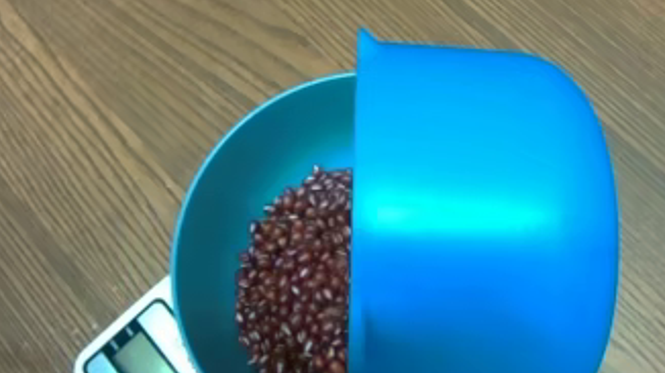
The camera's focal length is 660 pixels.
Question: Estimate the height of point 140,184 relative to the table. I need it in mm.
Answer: 0 mm.

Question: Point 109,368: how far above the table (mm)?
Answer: 17 mm.

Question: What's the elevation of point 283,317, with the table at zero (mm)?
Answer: 56 mm.

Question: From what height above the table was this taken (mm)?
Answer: 370 mm.

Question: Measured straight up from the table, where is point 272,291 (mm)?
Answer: 54 mm.

